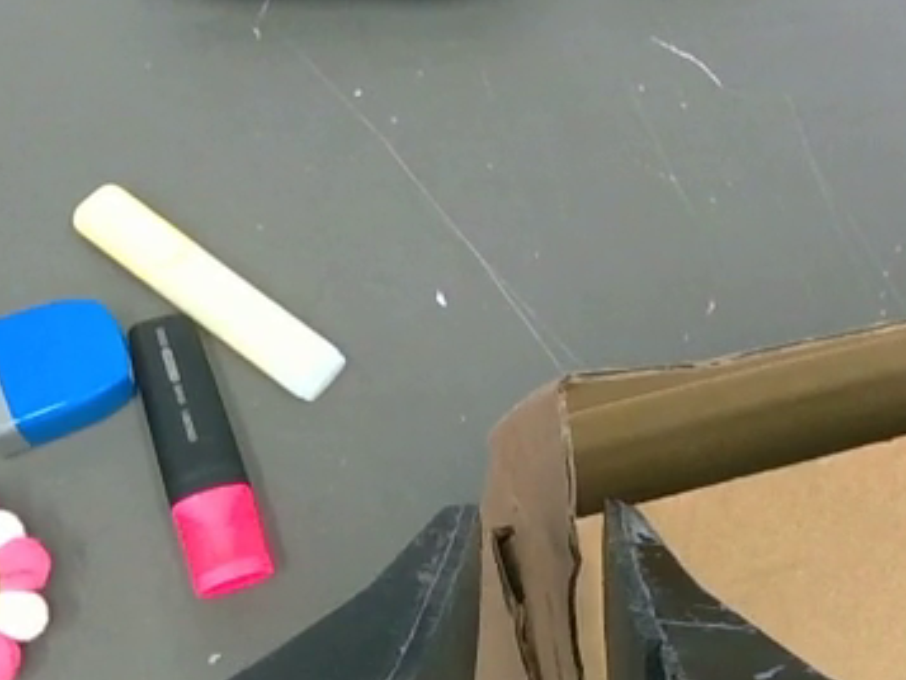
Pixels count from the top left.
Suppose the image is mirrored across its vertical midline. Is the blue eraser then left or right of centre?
right
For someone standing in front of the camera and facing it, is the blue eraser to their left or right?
right
